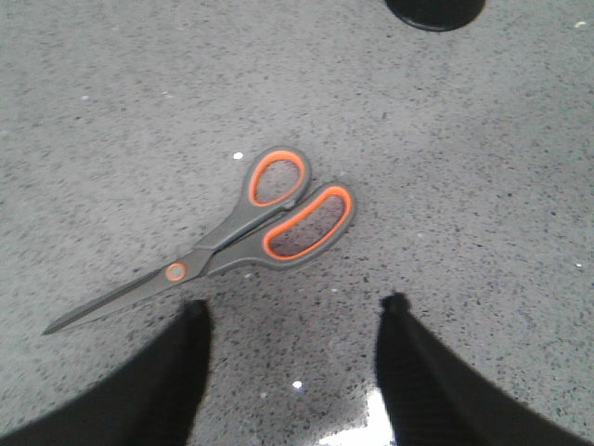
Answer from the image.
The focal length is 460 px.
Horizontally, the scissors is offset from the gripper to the left.
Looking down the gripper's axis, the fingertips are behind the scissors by 16 cm.
